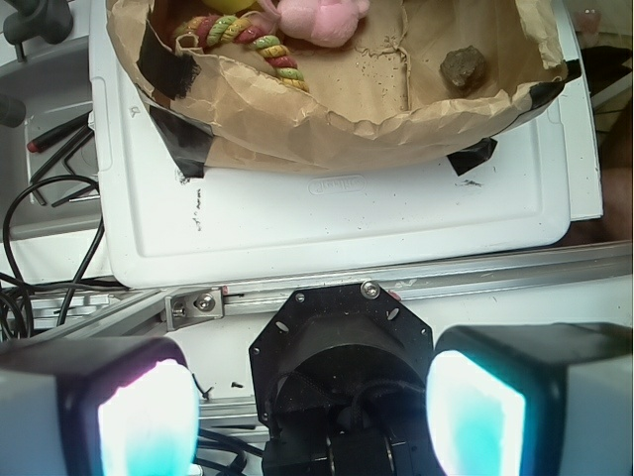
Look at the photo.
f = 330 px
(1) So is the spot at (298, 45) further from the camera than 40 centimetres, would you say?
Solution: No.
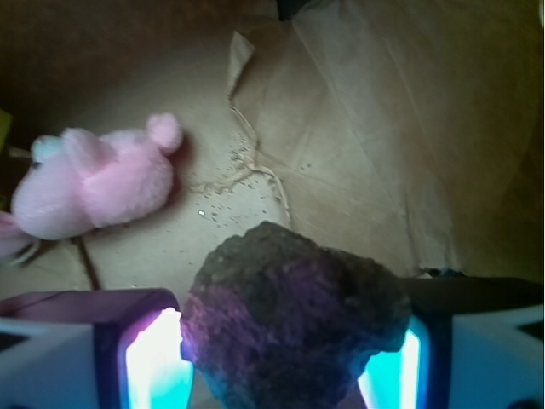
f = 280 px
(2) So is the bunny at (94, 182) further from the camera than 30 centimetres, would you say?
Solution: No.
